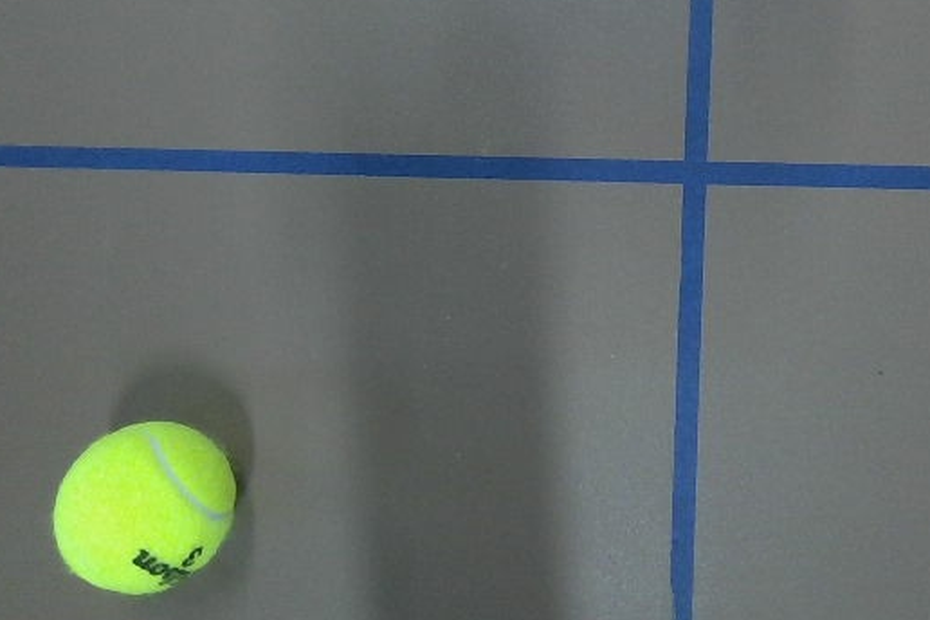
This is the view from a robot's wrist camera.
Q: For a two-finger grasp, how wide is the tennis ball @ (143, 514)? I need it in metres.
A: 0.065
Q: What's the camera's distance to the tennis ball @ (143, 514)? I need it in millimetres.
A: 322
